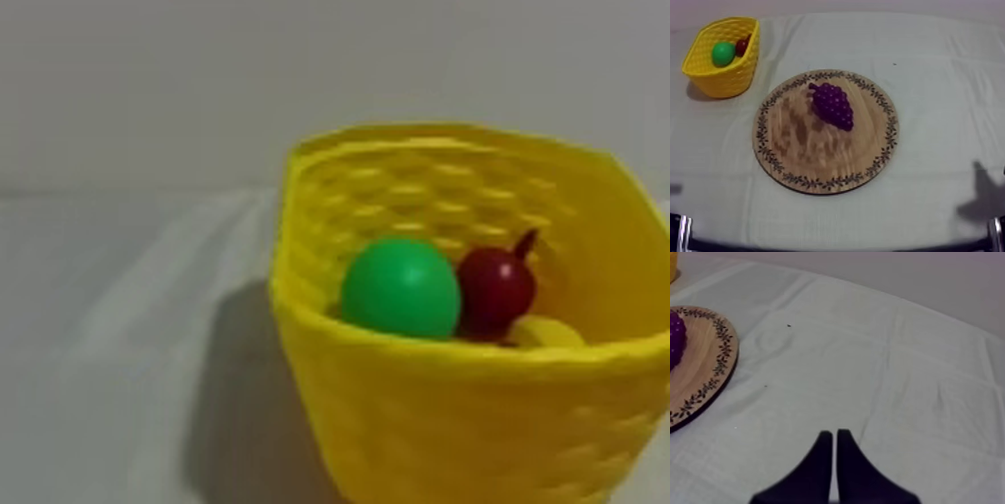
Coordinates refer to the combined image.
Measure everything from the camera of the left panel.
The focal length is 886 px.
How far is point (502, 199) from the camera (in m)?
0.509
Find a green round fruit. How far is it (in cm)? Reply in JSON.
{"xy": [402, 290], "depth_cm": 46.0}
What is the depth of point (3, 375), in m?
0.517
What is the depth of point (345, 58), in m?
0.647
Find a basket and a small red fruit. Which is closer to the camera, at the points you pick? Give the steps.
Basket: at (493, 438), depth ≈ 33.9 cm
Small red fruit: at (493, 286), depth ≈ 48.8 cm
Depths: 33.9 < 48.8
Answer: basket
